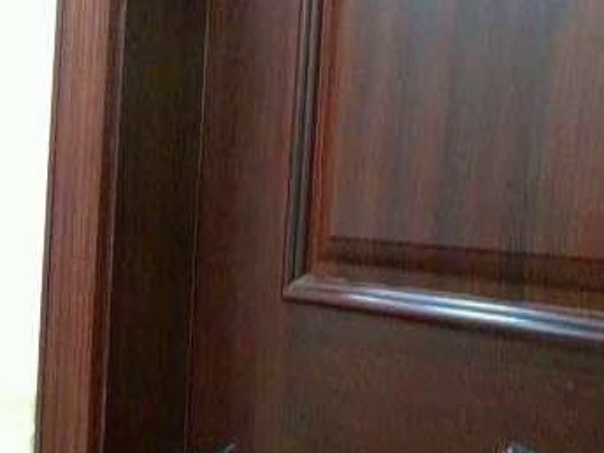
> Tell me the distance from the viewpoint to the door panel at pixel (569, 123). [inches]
16.1 inches.
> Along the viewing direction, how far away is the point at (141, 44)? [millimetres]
554 millimetres.
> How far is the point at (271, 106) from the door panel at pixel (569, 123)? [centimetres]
27.6 centimetres.
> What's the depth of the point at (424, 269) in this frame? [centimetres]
46.6 centimetres.
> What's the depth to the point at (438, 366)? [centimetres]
45.2 centimetres.
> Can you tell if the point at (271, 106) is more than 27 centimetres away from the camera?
Yes.
